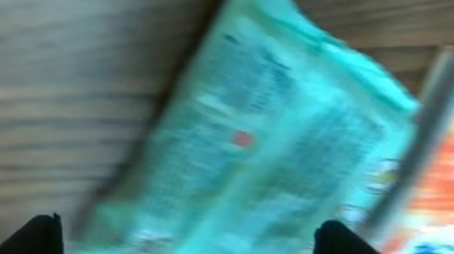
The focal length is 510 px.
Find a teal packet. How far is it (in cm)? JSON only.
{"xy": [281, 137], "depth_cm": 15.7}
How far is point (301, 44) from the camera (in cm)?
15.2
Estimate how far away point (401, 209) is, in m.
0.168
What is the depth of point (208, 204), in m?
0.167
